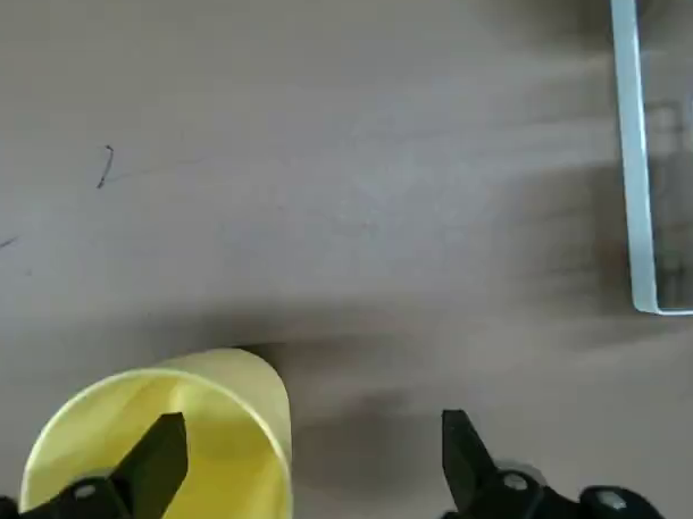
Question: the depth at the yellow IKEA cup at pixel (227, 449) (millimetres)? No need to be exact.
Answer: 198

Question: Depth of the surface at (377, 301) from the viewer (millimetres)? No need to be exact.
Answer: 204

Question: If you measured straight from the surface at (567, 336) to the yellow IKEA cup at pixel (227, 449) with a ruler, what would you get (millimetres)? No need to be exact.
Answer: 165

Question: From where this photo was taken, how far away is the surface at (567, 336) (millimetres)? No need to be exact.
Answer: 205

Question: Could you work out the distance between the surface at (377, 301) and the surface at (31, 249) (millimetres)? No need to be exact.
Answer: 163

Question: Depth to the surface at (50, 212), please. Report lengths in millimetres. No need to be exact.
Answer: 201

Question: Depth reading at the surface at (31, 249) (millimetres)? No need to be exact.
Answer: 201

